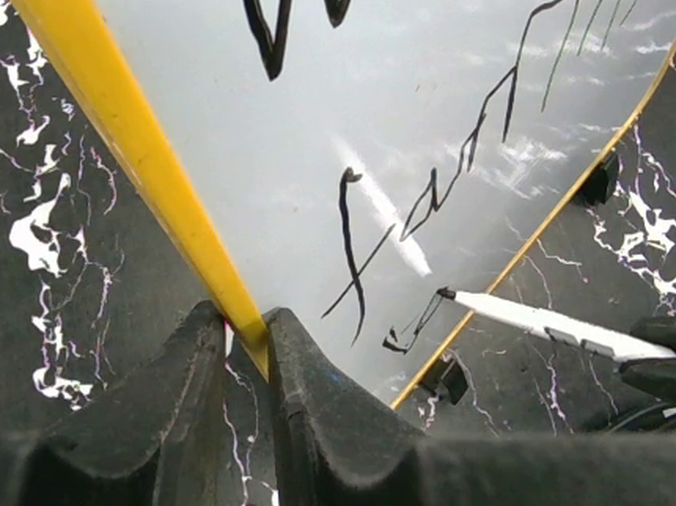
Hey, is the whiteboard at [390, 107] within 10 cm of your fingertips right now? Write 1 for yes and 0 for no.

1

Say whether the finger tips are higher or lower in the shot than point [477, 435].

higher

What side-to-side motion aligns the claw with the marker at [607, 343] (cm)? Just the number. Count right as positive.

+12.6

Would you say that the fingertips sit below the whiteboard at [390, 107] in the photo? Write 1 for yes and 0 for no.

1

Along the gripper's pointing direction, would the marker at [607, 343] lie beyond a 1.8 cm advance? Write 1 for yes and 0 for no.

1

